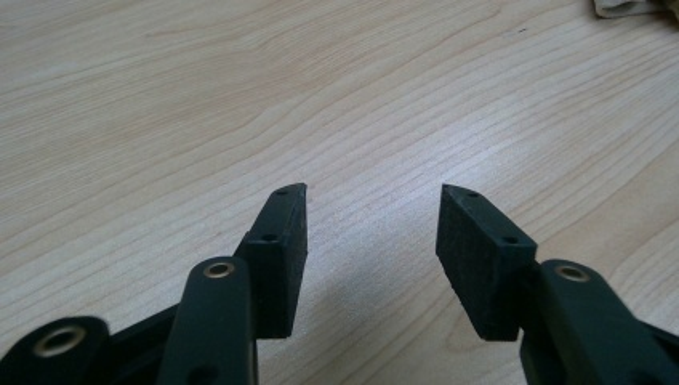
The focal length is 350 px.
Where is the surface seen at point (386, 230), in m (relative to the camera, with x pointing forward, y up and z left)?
(0.137, -0.015, -0.019)

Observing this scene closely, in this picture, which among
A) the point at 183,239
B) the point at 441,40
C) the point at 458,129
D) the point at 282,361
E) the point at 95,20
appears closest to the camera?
the point at 282,361

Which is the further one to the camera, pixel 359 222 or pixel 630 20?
pixel 630 20

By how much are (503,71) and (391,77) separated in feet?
0.194

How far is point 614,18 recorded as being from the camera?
0.202 metres

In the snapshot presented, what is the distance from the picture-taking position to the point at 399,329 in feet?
0.388

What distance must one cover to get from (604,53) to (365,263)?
17.7cm

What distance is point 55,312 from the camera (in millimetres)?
125

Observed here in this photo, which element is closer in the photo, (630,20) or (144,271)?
(144,271)

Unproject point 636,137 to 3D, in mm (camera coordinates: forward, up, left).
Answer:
(157, 25, -135)

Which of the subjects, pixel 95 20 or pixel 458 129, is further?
pixel 95 20

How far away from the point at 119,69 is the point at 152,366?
0.187 m

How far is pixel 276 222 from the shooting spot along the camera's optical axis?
0.266 feet

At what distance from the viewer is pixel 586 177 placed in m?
0.147

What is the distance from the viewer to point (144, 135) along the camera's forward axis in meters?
0.166

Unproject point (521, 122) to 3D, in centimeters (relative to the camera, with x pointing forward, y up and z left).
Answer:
(16.3, 3.3, -8.6)

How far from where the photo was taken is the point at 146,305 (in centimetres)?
12.5

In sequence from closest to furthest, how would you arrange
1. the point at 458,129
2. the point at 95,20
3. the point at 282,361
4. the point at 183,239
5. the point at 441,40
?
1. the point at 282,361
2. the point at 183,239
3. the point at 458,129
4. the point at 441,40
5. the point at 95,20

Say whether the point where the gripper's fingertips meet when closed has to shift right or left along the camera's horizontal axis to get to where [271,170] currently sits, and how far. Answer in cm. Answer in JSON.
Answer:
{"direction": "left", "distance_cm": 4.0}

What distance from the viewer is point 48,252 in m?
0.137

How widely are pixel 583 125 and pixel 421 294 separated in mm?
115

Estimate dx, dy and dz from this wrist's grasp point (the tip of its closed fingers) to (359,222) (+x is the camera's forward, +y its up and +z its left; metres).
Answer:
(0.026, -0.004, 0.002)

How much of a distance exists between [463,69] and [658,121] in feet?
0.302

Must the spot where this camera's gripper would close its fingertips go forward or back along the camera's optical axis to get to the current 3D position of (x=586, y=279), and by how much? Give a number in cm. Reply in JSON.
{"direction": "back", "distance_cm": 4.9}

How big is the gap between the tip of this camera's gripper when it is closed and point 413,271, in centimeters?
3.2

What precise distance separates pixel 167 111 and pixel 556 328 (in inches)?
7.13

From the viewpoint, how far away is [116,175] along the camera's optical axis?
0.155m
